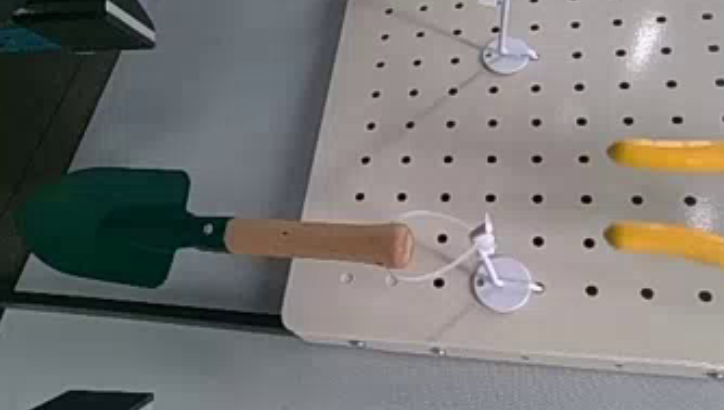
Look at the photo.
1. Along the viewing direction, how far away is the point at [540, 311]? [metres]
Close to 0.260 metres.
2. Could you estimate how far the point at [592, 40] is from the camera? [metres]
0.334 metres, roughly.
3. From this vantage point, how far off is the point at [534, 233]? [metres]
Looks like 0.282 metres.
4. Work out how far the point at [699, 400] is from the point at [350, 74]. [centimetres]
roughly 31.5 centimetres
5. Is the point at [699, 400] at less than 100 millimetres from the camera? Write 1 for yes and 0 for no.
0
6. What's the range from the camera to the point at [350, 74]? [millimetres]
The camera is 375 millimetres from the point at [350, 74].
